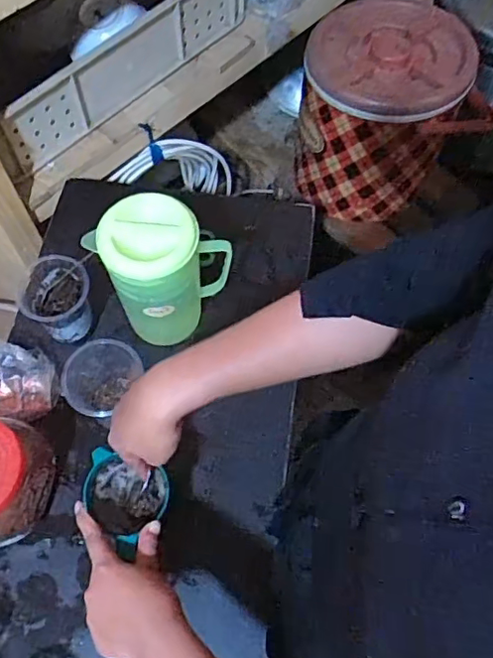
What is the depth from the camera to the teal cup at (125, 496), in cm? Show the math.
Edges: (83, 484), (164, 514)
Physical size across the line of sight ≈ 8.9 cm
Size in pixels = √((164 − 83)² + (514 − 484)²) = 86 px
Focal length ≈ 560 px
Depth = focal length × physical size / size in pixels = 560 × 8.9 / 86 = 58.0 cm
